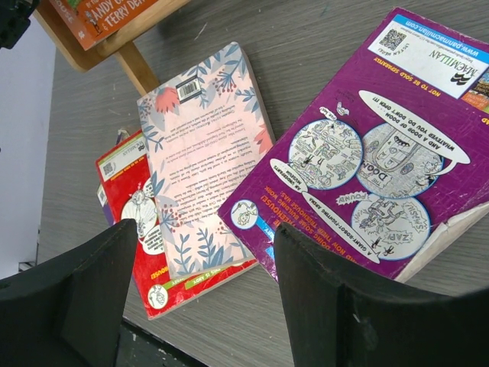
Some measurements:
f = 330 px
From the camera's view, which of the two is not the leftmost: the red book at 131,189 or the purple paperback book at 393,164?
the purple paperback book

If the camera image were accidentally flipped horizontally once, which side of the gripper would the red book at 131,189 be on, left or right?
right

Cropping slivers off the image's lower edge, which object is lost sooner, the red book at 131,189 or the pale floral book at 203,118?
the red book

